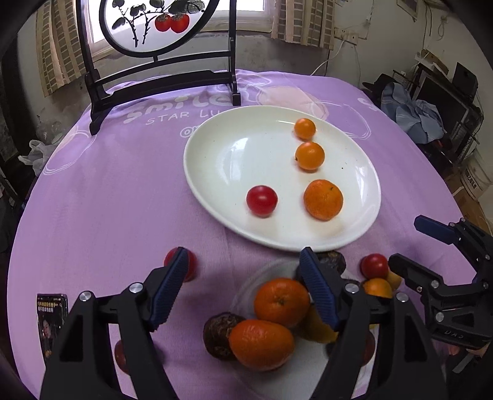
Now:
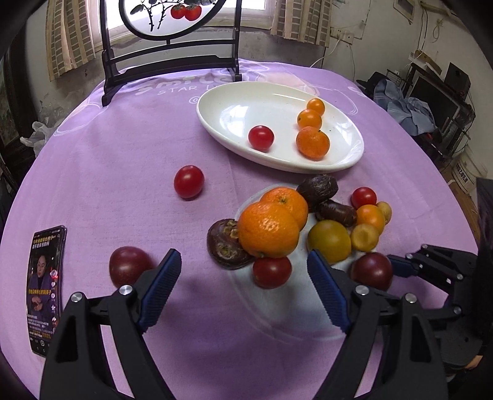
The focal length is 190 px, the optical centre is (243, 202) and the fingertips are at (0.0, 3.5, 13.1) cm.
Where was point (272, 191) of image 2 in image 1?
[270, 286]
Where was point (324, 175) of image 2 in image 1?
[333, 256]
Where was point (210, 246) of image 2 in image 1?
[208, 343]
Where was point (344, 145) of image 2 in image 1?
[359, 197]
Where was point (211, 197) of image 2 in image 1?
[206, 279]
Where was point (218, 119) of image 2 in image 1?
[212, 165]
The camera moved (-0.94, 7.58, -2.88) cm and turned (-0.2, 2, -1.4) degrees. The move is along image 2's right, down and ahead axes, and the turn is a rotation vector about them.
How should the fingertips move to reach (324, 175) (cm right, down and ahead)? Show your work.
Same point in image 1: (333, 256)
Lens distortion: too large to triangulate
Depth ≈ 17.2 cm
Right of the camera ≈ 7.9 cm
Down from the camera ≈ -2.6 cm
From the fingertips = (right, down, depth) − fingertips = (7.9, -2.6, 17.2) − (0.0, 3.5, 13.1) = (7.9, -6.1, 4.1) cm
Between the fingers? no
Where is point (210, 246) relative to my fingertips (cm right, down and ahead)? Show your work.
Same point in image 1: (208, 343)
Lens distortion: too large to triangulate
Depth ≈ 14.0 cm
Right of the camera = (x − centre x) × depth ÷ focal length = (210 − 243) × 14.0 ÷ 190 = -2.4 cm
Down from the camera = (y − centre y) × depth ÷ focal length = (246 − 202) × 14.0 ÷ 190 = 3.2 cm
From the fingertips = (right, down, depth) − fingertips = (-2.4, 3.2, 14.0) − (0.0, 3.5, 13.1) = (-2.4, -0.3, 0.9) cm
Between the fingers? maybe
